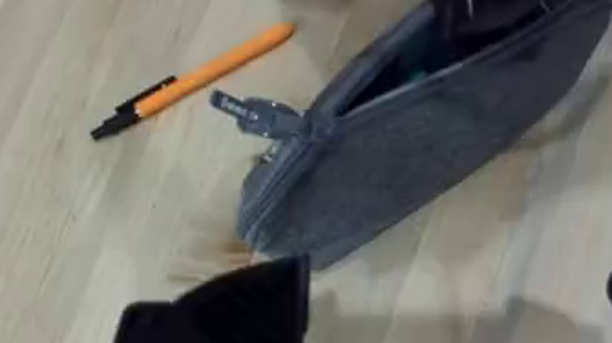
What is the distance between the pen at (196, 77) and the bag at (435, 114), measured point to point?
That's roughly 16.6 cm.
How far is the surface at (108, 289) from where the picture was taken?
Looks like 40.6 cm.
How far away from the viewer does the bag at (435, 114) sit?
Its depth is about 33.7 cm.
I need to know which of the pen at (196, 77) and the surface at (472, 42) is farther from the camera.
The pen at (196, 77) sits farther back.
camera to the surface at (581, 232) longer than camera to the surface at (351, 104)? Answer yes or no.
yes
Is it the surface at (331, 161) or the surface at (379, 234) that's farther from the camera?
Farther: the surface at (379, 234)
